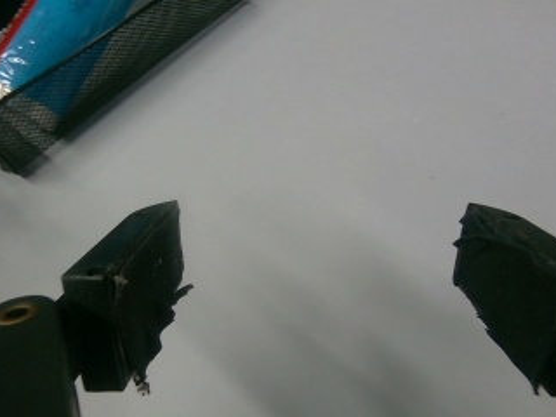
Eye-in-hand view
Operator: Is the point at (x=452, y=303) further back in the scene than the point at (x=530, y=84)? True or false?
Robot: False.
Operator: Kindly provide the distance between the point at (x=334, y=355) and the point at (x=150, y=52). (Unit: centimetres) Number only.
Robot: 29.9
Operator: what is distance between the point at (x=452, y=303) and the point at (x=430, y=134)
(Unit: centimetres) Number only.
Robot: 12.5
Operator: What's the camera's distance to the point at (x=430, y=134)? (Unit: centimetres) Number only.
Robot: 26.7
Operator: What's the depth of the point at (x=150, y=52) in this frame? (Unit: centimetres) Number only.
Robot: 34.1
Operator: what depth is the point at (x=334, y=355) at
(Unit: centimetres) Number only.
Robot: 19.0
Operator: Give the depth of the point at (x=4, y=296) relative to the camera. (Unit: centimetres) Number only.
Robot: 23.6
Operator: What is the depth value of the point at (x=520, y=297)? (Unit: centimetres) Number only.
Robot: 7.6
